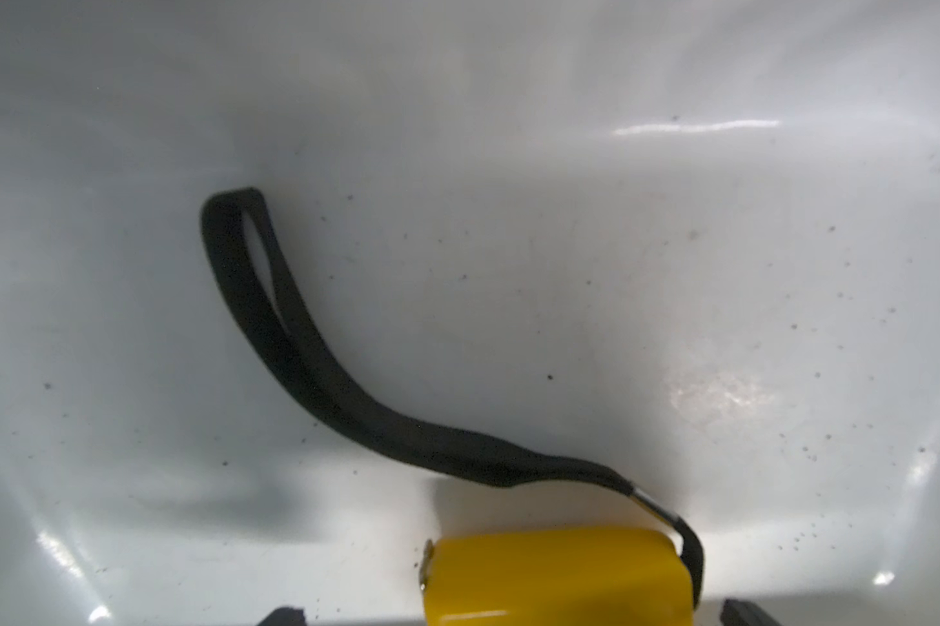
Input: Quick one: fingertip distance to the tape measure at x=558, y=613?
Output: My estimate: 1 cm.
